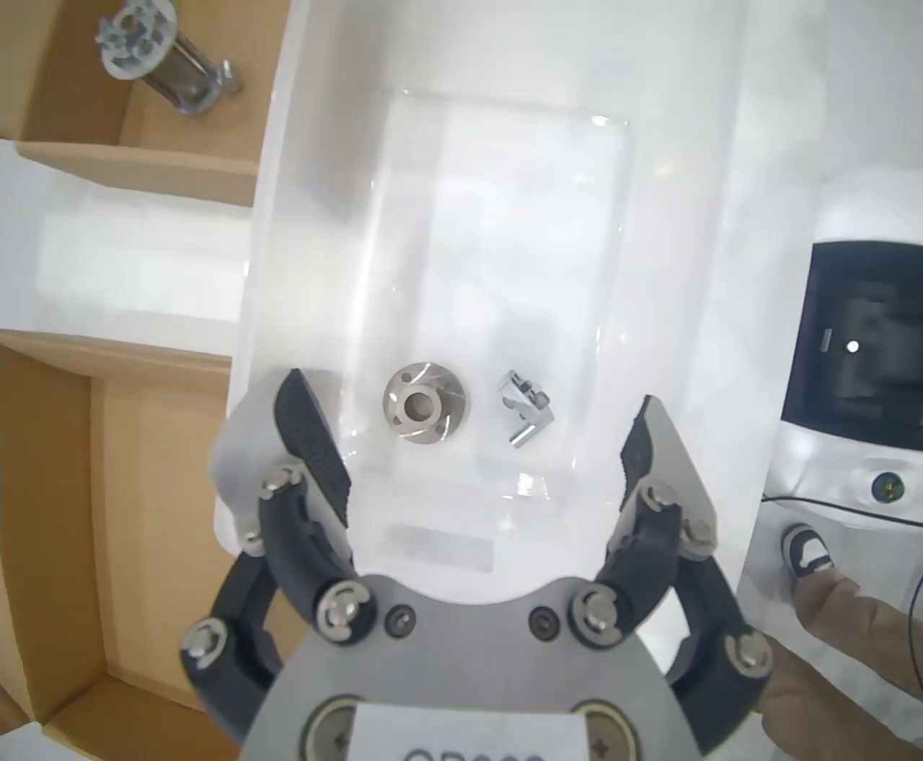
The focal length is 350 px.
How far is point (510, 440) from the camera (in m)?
0.242
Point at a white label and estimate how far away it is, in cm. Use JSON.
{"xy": [386, 733], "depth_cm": 4.8}
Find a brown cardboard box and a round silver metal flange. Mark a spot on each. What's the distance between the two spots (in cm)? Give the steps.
Brown cardboard box: pixel (113, 558), depth ~ 26.2 cm
Round silver metal flange: pixel (424, 400), depth ~ 23.0 cm
Difference in the image plane ~ 29.3 cm
Depth difference = 26.2 - 23.0 = 3.2 cm
Distance = sqrt(difference in the image plane**2 + depth difference**2) = sqrt(29.3**2 + 3.2**2) = 29.5 cm
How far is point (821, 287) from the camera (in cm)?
51.7
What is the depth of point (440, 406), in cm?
22.9
